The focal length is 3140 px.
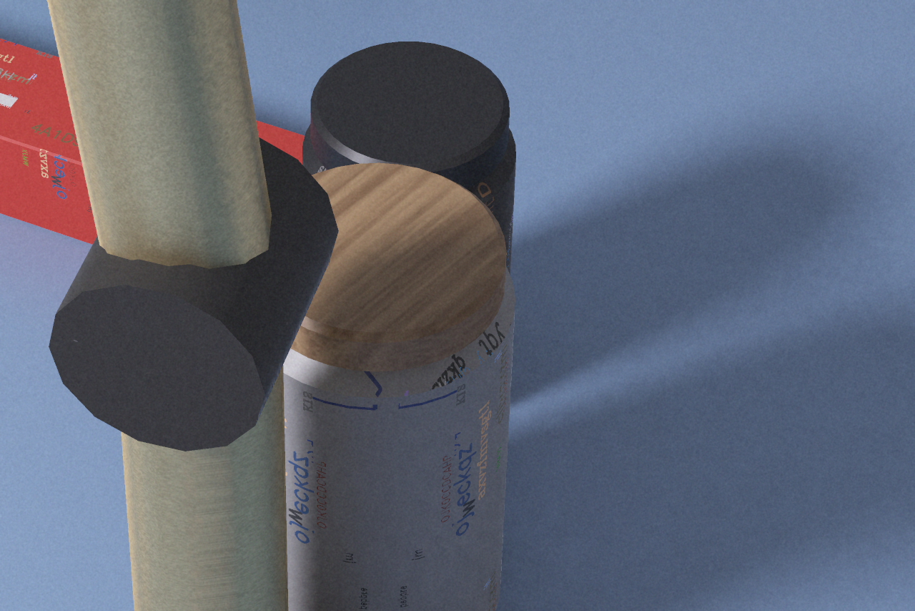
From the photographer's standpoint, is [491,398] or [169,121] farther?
[491,398]

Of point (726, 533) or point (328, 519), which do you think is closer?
point (328, 519)

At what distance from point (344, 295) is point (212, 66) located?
0.489 ft

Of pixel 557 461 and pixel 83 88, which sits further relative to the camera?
pixel 557 461

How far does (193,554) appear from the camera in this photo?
2.678 ft

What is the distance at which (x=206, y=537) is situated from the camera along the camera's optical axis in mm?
812

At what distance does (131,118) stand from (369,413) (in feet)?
0.54

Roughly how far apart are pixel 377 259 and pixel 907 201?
0.30 metres

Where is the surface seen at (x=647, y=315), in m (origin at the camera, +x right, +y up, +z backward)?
(0.064, -0.003, -1.058)

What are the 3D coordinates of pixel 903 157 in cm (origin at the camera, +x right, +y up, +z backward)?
(15.9, 5.3, -111.9)

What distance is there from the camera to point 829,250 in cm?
108.3

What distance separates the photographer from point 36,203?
1.07 meters

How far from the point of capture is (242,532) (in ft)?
2.67

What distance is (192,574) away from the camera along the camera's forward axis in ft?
2.70

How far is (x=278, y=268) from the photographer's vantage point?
0.76 meters

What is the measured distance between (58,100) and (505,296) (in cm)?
25.7

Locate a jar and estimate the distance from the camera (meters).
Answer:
[400, 401], 0.852 meters

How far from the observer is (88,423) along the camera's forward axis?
3.335 feet
